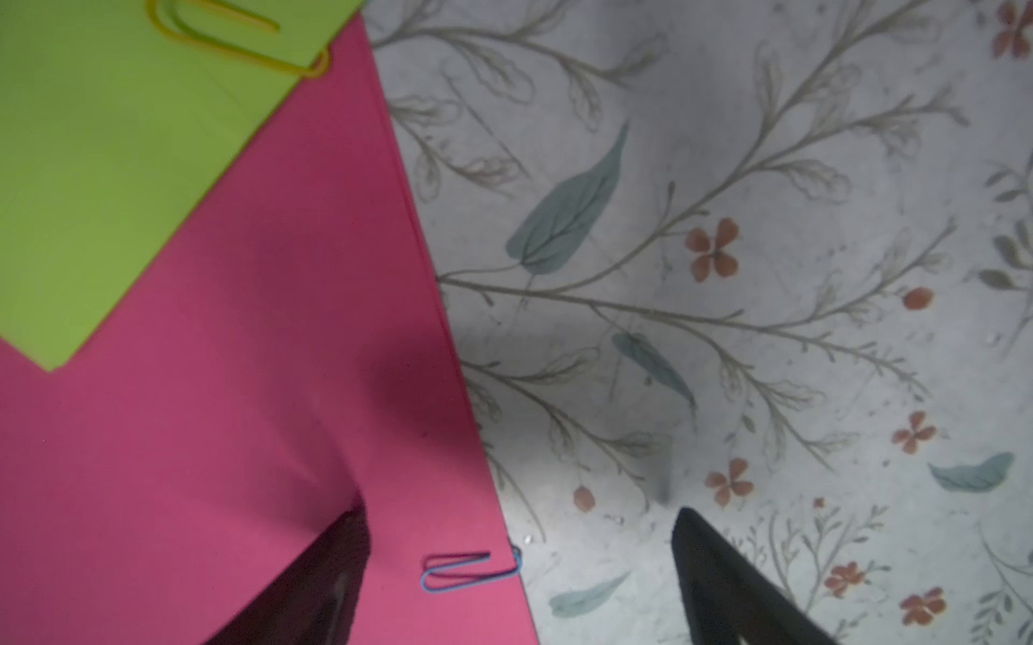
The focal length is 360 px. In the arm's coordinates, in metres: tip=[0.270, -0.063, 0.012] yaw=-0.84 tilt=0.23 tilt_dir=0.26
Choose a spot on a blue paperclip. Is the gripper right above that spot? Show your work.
Blue paperclip: pixel (469, 573)
Going straight down, the gripper lands at: (515, 518)
Gap right in the image ≈ -0.013 m
Gap up in the image ≈ -0.016 m
Image right, in the arm's axes = (cos(yaw), sin(yaw)) = (cos(-0.84), sin(-0.84)) = (0.667, -0.745)
Image up, in the arm's axes = (-sin(yaw), cos(yaw)) = (0.745, 0.667)
Move = gap right * image right + gap up * image up = -0.013 * (0.667, -0.745) + (-0.016) * (0.745, 0.667) = (-0.021, -0.001) m
Target = tip + move = (0.270, -0.063) + (-0.021, -0.001) = (0.249, -0.064) m
Distance to move = sqrt((-0.021)^2 + (-0.001)^2) = 0.021 m
Lined up (within 0.02 m)? 0.021 >= 0.02, so no
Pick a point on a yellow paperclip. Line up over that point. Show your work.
Yellow paperclip: pixel (231, 51)
Going straight down, the gripper lands at: (515, 518)
Gap right in the image ≈ -0.052 m
Gap up in the image ≈ 0.101 m
Image right, in the arm's axes = (cos(yaw), sin(yaw)) = (cos(-0.84), sin(-0.84)) = (0.667, -0.745)
Image up, in the arm's axes = (-sin(yaw), cos(yaw)) = (0.745, 0.667)
Move = gap right * image right + gap up * image up = -0.052 * (0.667, -0.745) + 0.101 * (0.745, 0.667) = (0.041, 0.106) m
Target = tip + move = (0.270, -0.063) + (0.041, 0.106) = (0.311, 0.043) m
Distance to move = sqrt(0.041^2 + 0.106^2) = 0.114 m
Lined up to begin with (within 0.02 m)? 0.114 >= 0.02, so no
